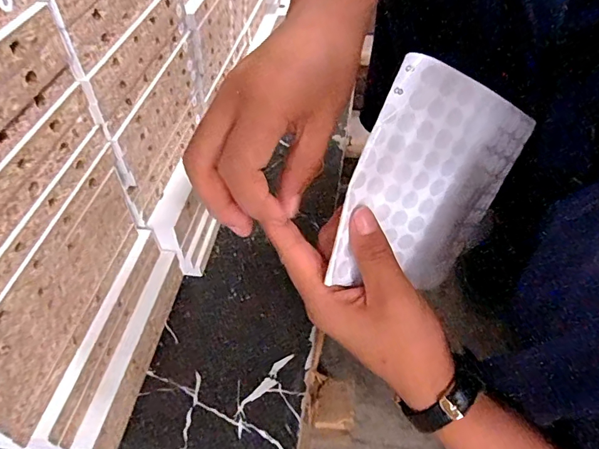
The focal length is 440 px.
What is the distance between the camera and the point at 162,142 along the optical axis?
0.38 meters

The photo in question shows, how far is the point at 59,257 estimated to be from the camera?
0.868ft

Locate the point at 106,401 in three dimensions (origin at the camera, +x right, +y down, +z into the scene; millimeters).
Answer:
(-131, 122, 309)

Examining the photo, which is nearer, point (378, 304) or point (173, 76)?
point (378, 304)

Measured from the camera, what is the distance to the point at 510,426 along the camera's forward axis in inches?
8.82

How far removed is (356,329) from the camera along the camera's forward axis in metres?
0.22

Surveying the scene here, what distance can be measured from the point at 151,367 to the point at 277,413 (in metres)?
0.11

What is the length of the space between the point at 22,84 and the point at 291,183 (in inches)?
5.43

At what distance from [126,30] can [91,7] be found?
42 millimetres

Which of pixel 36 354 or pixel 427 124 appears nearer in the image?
pixel 427 124

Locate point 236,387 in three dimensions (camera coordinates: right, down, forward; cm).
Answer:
(-5.0, 13.3, 35.9)

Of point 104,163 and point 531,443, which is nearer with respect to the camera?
point 531,443

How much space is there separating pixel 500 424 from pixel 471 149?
0.488 feet

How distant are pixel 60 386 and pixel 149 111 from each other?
201mm

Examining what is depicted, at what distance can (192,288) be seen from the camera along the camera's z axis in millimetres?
423

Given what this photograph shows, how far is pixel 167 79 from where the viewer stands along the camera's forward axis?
375 millimetres

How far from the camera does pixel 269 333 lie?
38.9cm

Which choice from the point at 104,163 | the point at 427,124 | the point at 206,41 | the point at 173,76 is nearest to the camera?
the point at 427,124

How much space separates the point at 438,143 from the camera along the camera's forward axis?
22.2 centimetres

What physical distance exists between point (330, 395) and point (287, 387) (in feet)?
0.15

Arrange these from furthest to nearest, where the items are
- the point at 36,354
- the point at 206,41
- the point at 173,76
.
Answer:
the point at 206,41 > the point at 173,76 > the point at 36,354

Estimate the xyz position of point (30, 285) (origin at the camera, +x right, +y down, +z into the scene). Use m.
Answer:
(-0.141, 0.032, 0.242)

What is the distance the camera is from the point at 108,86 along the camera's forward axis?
291 millimetres
